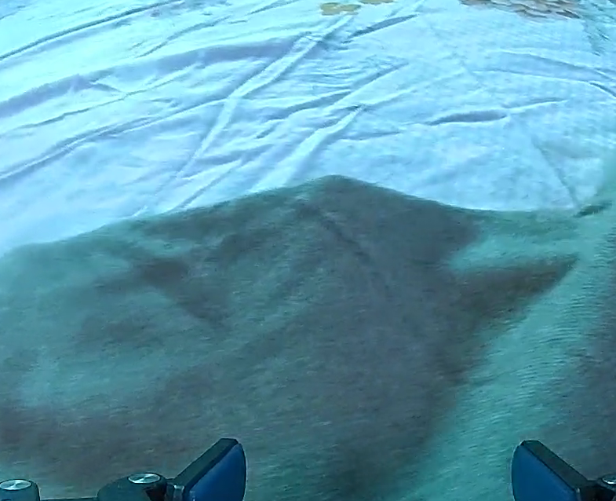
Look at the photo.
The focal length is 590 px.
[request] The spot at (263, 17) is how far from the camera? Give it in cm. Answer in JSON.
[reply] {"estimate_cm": 52.4}
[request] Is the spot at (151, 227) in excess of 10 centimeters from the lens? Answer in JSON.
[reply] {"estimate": true}
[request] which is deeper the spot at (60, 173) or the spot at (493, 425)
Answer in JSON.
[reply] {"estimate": "spot at (60, 173)"}
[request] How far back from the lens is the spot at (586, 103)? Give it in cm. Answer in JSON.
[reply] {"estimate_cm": 36.8}
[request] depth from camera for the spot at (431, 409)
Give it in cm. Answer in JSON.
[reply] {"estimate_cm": 20.5}
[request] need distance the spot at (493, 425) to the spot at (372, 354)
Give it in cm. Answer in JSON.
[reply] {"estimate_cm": 5.5}
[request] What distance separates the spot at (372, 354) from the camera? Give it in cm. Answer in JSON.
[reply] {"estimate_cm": 22.4}
